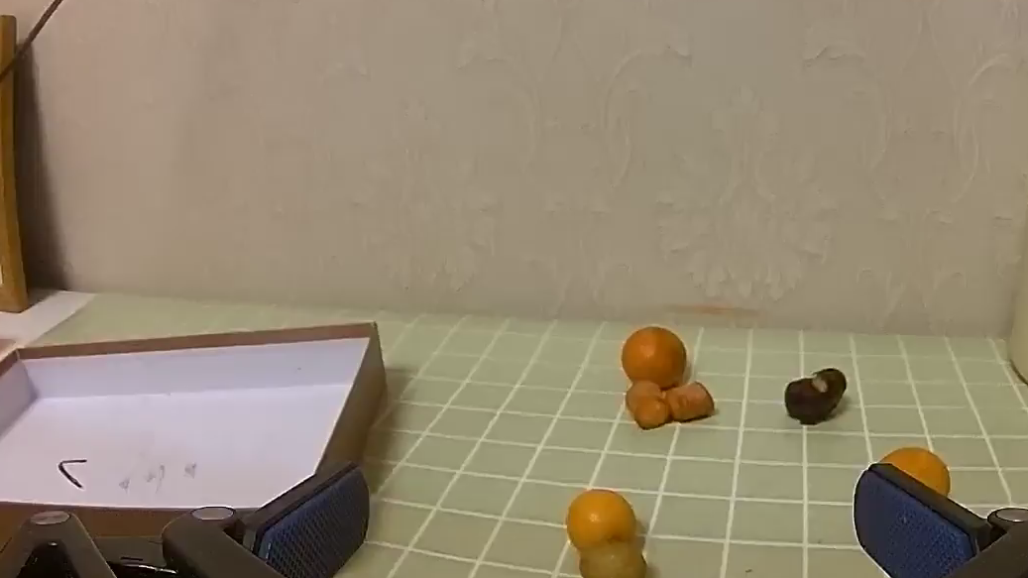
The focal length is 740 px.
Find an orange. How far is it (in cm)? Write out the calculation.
Position in the image: (601, 516)
Edges: (565, 524), (632, 511)
Size in pixels = sqrt((632 - 565)**2 + (524 - 511)**2) = 68 px
Actual size ~ 3.1 cm
Depth = focal length * actual size / size in pixels = 740 * 3.1 / 68 = 33.7 cm
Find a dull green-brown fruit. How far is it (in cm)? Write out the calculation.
Position in the image: (617, 569)
Edges: (582, 577), (646, 564)
Size in pixels = sqrt((646 - 582)**2 + (577 - 564)**2) = 65 px
Actual size ~ 2.8 cm
Depth = focal length * actual size / size in pixels = 740 * 2.8 / 65 = 31.9 cm
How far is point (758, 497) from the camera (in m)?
0.372
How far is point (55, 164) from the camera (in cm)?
68.7
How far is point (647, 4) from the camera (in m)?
0.517
